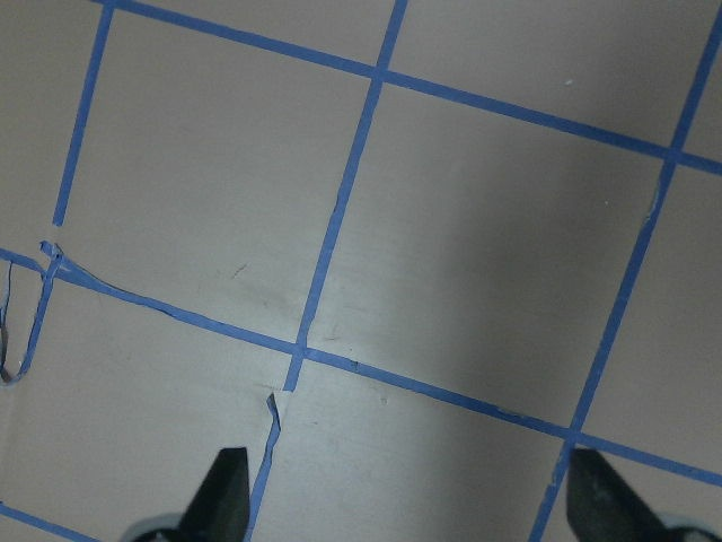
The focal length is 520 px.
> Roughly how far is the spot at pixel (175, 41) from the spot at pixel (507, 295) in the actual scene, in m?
Approximately 0.351 m.
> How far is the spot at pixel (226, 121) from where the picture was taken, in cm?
Approximately 44.3 cm.
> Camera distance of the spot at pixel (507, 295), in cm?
Approximately 43.2 cm.
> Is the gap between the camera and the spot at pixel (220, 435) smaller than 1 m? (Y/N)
Y.
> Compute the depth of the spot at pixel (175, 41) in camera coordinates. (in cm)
Approximately 44.1 cm.
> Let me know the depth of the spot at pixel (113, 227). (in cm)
Approximately 46.2 cm.
